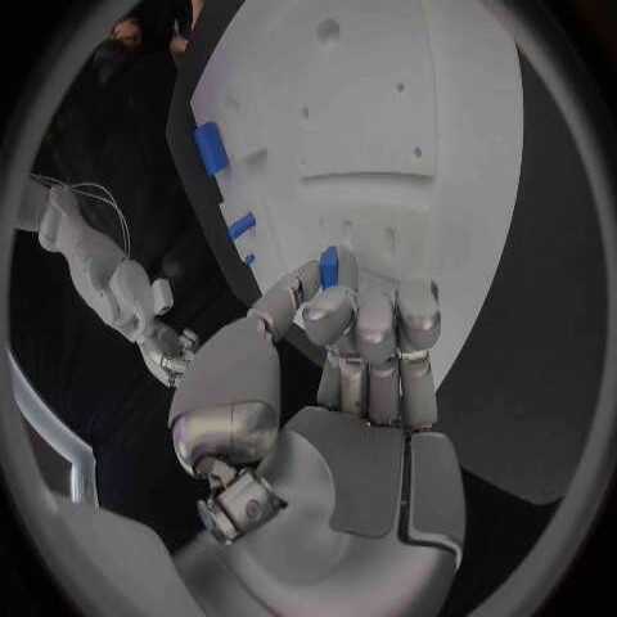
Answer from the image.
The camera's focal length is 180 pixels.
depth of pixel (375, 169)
The camera is 3.7 in from pixel (375, 169).
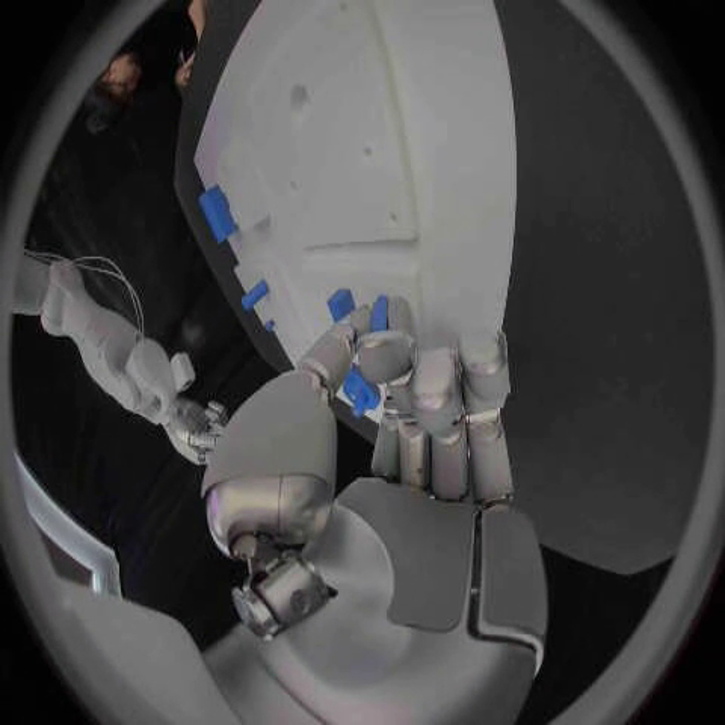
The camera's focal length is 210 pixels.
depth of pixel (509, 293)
The camera is 3.8 in from pixel (509, 293).
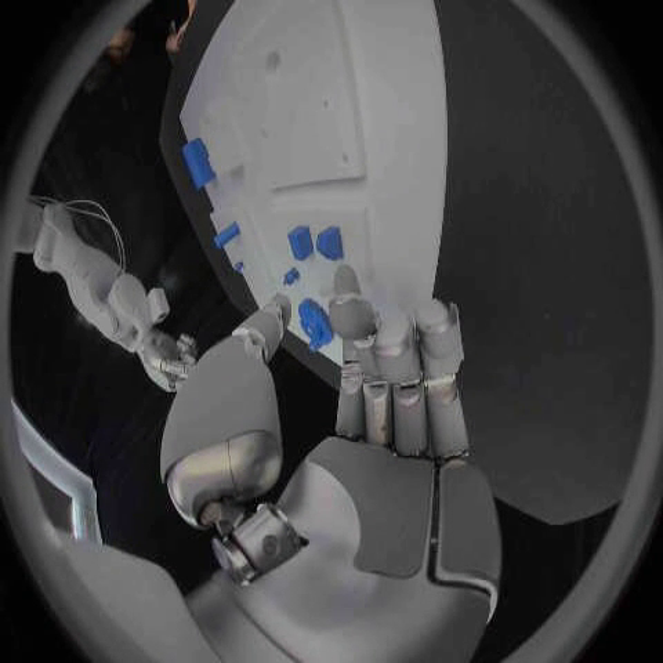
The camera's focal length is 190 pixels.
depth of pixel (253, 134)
The camera is 5.2 in from pixel (253, 134).
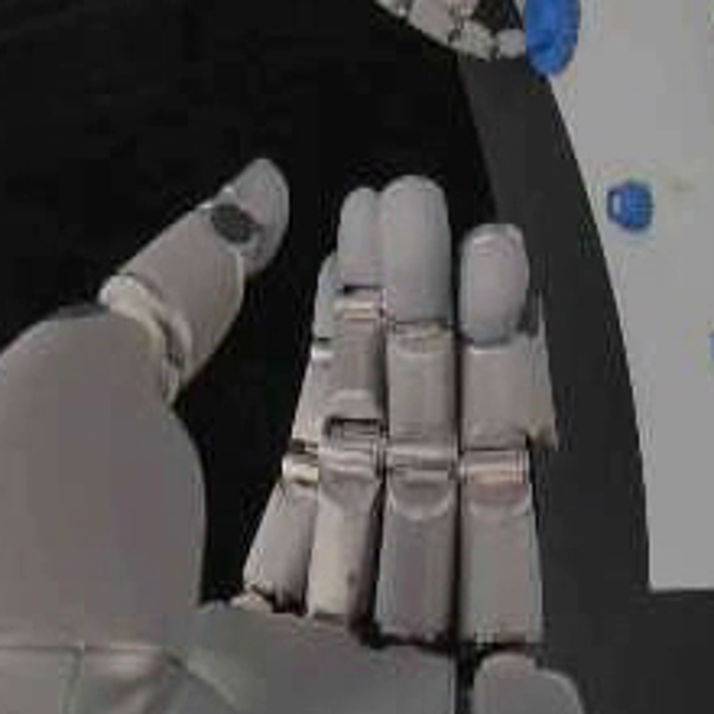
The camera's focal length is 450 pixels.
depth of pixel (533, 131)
The camera is 14.1 in from pixel (533, 131).
